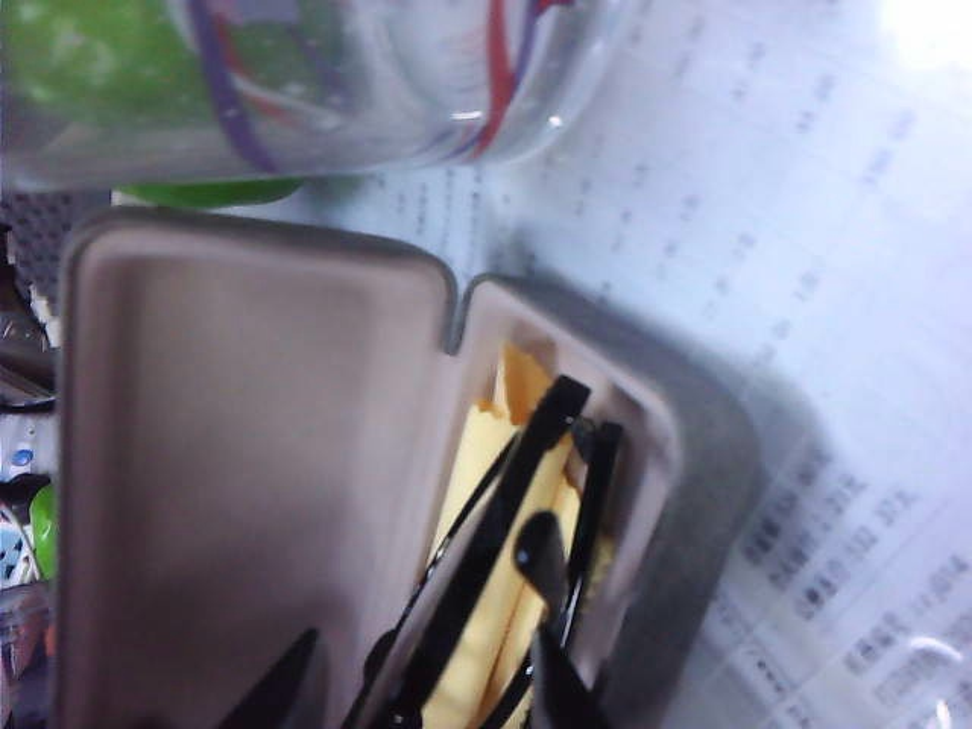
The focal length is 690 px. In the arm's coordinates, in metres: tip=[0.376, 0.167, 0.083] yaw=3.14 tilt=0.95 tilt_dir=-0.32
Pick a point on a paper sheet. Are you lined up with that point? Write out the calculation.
Paper sheet: at (757, 193)
Where the gripper would land if lowered vertically: (547, 578)
Offset right in the picture ≈ 0.014 m
Offset up in the picture ≈ 0.059 m
Picture right, in the arm's axes = (cos(yaw), sin(yaw)) = (cos(3.14), sin(3.14)) = (-1.000, 0.002)
Picture up, in the arm's axes = (-sin(yaw), cos(yaw)) = (-0.002, -1.000)
Move = offset right × picture right + offset up × picture up = 0.014 × (-1.000, 0.002) + 0.059 × (-0.002, -1.000) = (-0.014, -0.059) m
New position = tip + move = (0.376, 0.167) + (-0.014, -0.059) = (0.362, 0.108) m
Distance to move = √((-0.014)² + (-0.059)²) = 0.061 m
Lined up (within 0.02 m)? 0.061 ≥ 0.02, so no
